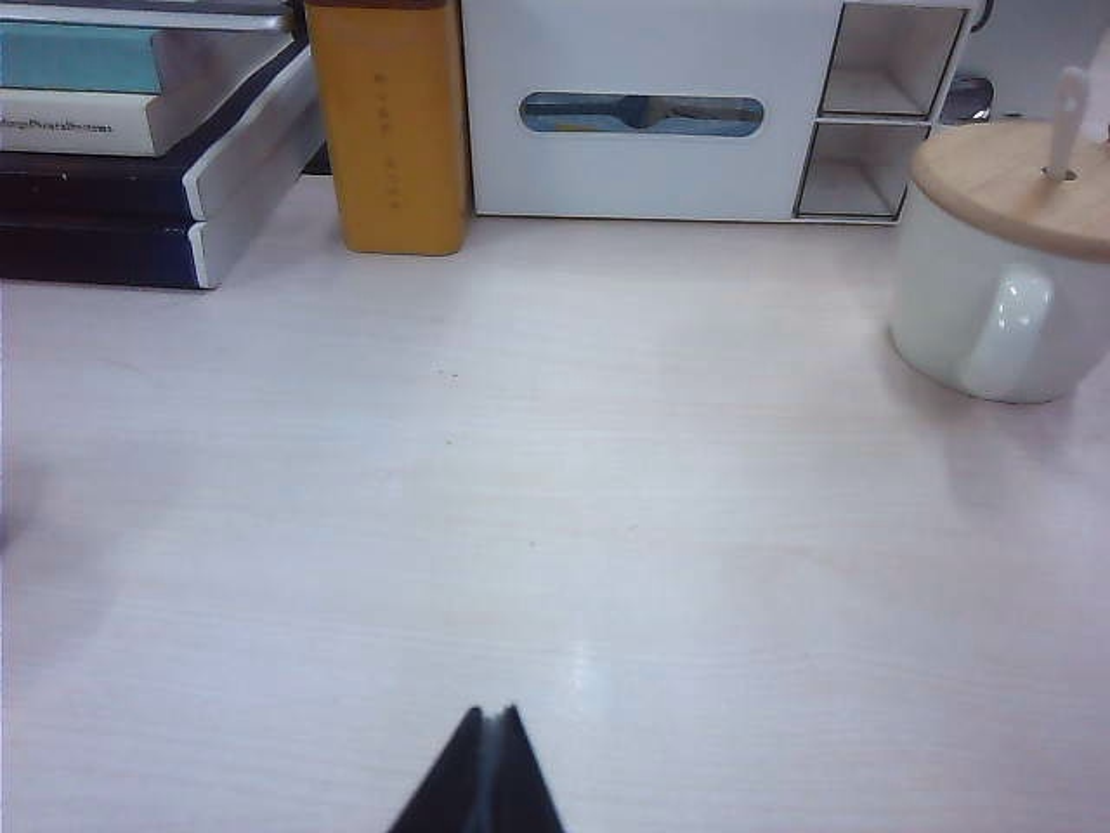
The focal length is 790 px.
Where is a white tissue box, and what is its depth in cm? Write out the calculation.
Position in the image: (642, 108)
Edge pixels: (470, 110), (939, 110)
Size in the image = 939 − 470 = 469 px
Physical size ≈ 23.2 cm
Distance = focal length × physical size / size in the image = 790 × 23.2 / 469 = 39.1 cm
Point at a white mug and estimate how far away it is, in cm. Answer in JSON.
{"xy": [999, 278], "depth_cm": 27.9}
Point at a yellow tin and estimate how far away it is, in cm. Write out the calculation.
Position in the image: (404, 127)
Edge pixels: (326, 132), (463, 121)
Size in the image = √((463 − 326)² + (132 − 121)²) = 137 px
Physical size ≈ 6.2 cm
Distance = focal length × physical size / size in the image = 790 × 6.2 / 137 = 35.8 cm
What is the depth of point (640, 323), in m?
0.36
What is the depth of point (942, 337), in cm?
31.2
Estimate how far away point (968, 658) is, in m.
0.23
